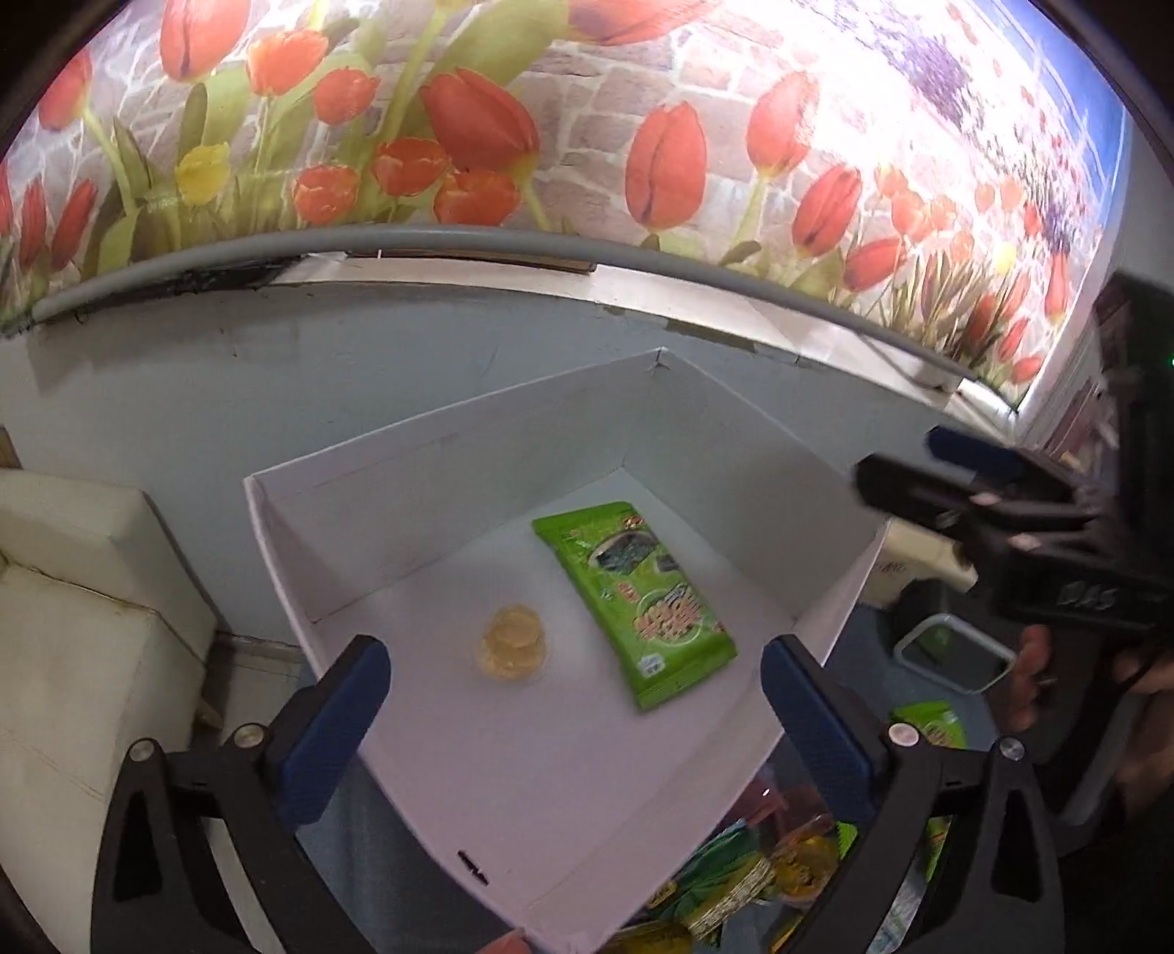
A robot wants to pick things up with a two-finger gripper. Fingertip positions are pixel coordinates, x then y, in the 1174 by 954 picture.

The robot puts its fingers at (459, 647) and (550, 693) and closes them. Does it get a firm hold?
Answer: No

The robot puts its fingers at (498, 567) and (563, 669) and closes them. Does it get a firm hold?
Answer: No

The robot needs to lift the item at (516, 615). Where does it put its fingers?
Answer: [[478, 595], [550, 704]]

